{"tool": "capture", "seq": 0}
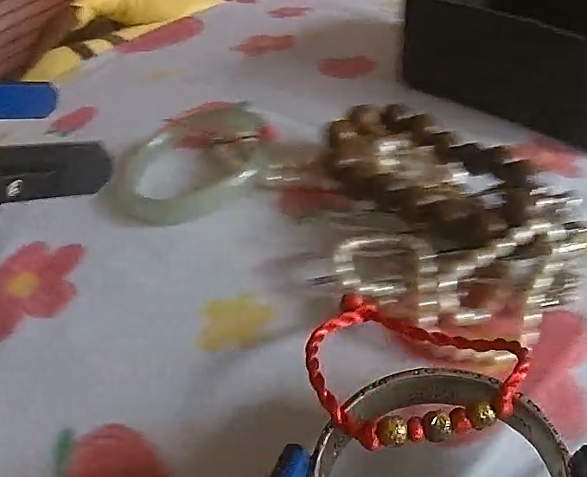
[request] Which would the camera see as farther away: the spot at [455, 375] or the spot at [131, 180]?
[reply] The spot at [131, 180]
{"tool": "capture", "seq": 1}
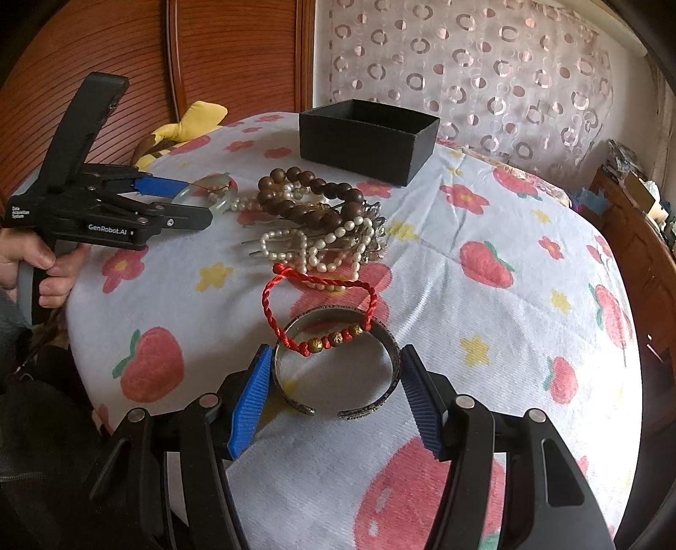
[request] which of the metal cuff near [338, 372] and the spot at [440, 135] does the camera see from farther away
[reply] The spot at [440, 135]
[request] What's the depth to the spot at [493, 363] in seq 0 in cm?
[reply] Approximately 14.6 centimetres
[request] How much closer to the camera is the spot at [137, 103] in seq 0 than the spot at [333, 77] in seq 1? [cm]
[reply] 138.1 centimetres
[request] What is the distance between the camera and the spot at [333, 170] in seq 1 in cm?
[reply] Approximately 25.6 centimetres
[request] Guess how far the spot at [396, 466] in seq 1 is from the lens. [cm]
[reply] Approximately 9.3 centimetres
